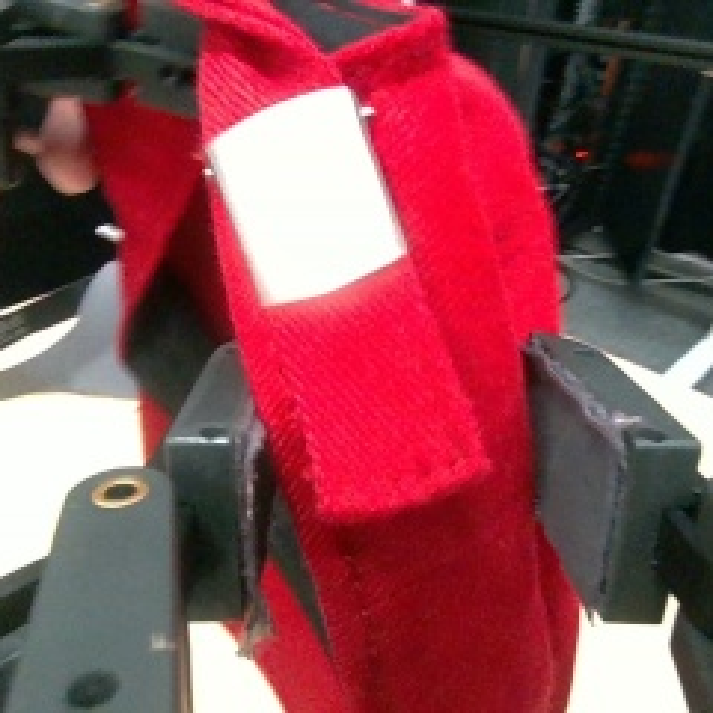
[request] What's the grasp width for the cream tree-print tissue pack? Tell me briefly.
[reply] This image doesn't seem to have a cream tree-print tissue pack in it.
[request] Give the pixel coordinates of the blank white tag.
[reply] column 304, row 191
